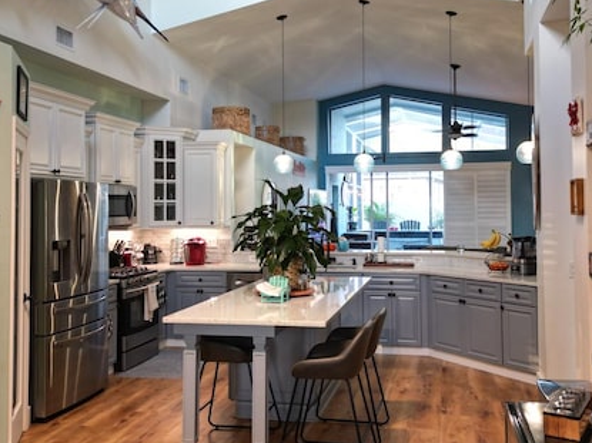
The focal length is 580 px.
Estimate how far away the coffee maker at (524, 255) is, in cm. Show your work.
Opposite edges: (523, 236), (523, 275)
Actual span ~ 36.8 cm
Span in pixels = 275 - 236 = 39 px
Distance from the camera = focal length * actual span / span in pixels = 580 * 36.8 / 39 = 547.3 cm
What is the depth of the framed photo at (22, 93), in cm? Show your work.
Opposite edges: (22, 66), (22, 121)
Actual span ~ 33.1 cm
Span in pixels = 121 - 66 = 55 px
Distance from the camera = focal length * actual span / span in pixels = 580 * 33.1 / 55 = 349.1 cm
